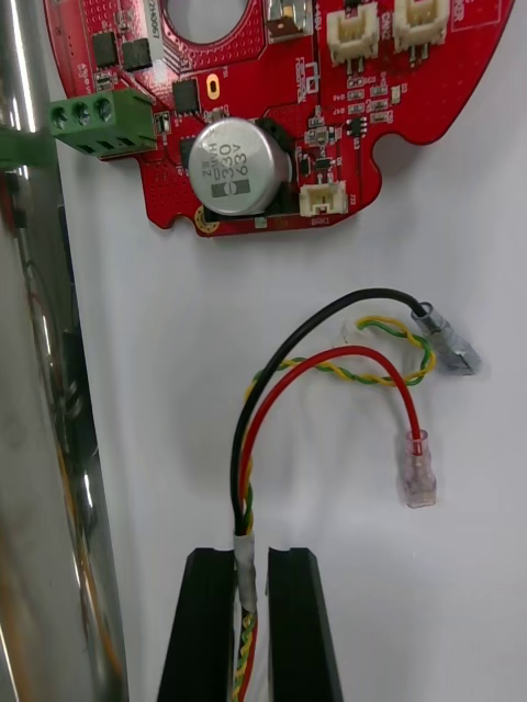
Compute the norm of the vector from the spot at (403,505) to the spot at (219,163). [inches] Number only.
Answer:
3.7
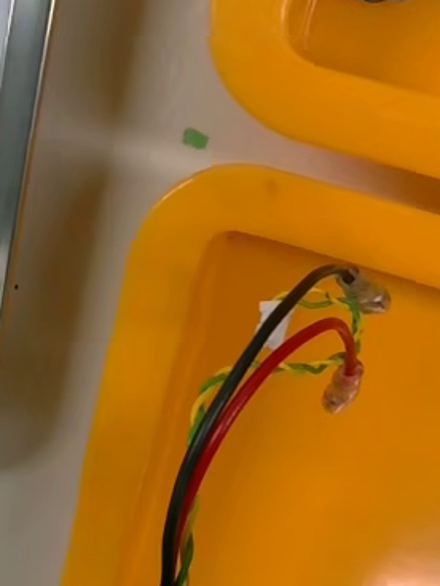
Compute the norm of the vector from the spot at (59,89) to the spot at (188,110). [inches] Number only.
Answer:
1.7
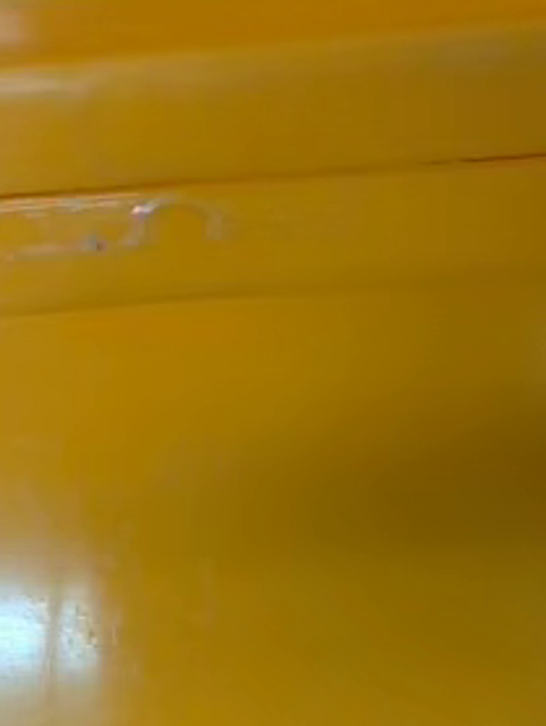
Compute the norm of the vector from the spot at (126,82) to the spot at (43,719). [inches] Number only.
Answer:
6.6
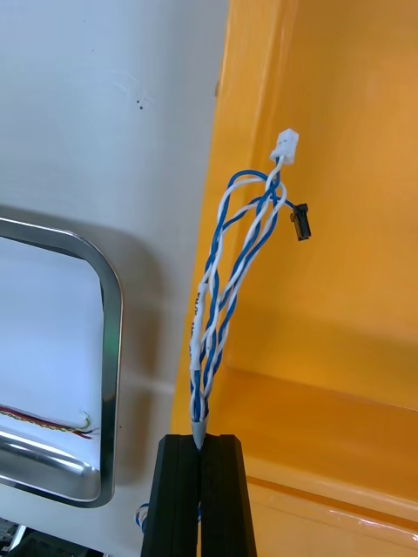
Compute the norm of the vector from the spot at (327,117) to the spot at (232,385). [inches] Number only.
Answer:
6.6
